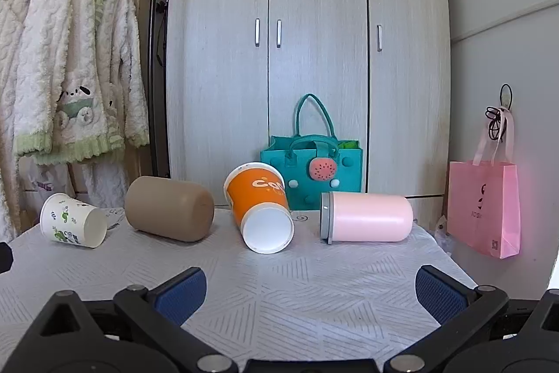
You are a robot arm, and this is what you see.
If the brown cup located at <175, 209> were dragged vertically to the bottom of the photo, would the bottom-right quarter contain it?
No
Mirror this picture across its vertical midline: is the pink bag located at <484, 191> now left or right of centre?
Left
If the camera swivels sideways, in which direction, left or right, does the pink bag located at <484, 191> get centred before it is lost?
Right
